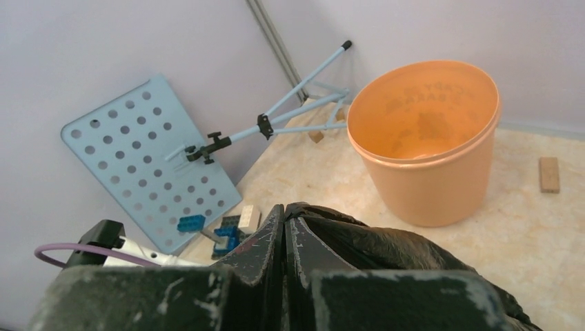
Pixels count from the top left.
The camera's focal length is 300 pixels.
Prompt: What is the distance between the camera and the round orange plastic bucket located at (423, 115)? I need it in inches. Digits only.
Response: 25.1

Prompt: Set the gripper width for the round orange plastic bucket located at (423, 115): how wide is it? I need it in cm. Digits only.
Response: 22.9

